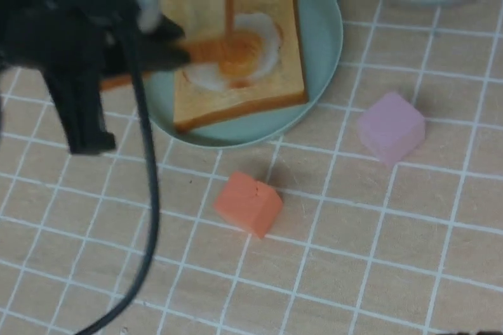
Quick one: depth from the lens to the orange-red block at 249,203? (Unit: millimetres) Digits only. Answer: 428
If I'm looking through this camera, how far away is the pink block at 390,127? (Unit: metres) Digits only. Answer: 0.416
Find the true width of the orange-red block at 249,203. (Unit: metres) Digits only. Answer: 0.048
